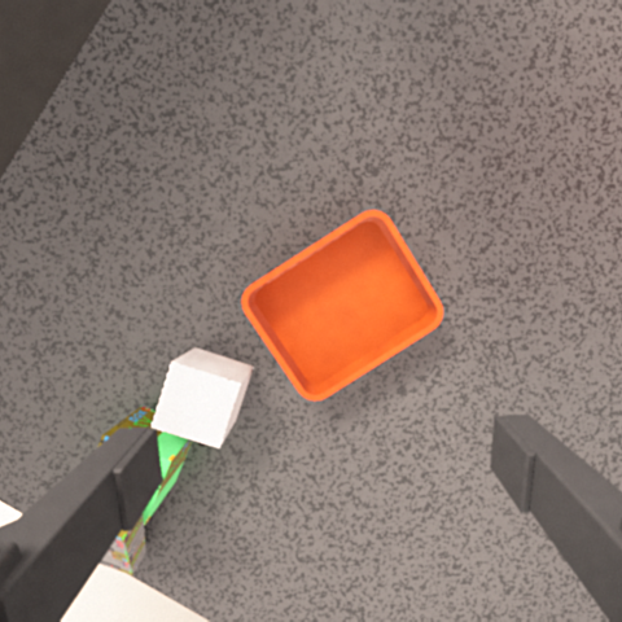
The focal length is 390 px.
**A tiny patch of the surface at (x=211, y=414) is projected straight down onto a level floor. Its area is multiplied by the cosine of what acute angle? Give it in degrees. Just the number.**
0

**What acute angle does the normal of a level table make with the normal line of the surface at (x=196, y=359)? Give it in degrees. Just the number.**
90

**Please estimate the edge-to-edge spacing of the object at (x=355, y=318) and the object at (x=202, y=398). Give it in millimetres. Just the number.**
30

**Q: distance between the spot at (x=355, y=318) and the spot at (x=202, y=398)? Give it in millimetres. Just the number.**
146

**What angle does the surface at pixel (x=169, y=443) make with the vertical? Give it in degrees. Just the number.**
0

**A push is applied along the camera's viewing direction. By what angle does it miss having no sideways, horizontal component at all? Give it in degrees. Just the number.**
7

